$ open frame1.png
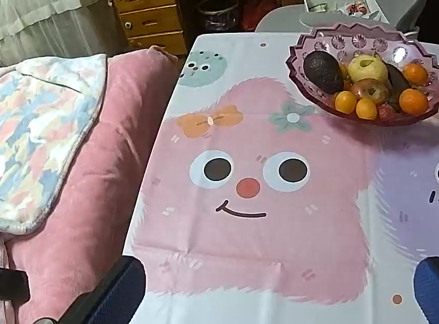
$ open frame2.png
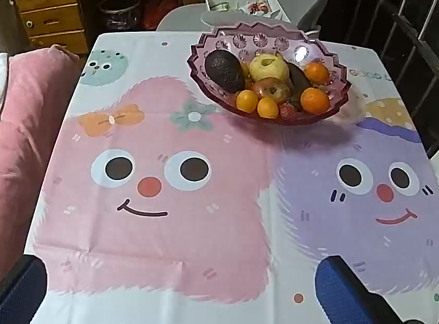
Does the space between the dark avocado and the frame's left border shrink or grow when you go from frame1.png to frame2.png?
shrink
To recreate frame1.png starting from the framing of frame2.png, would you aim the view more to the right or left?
left
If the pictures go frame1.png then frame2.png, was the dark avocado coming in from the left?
no
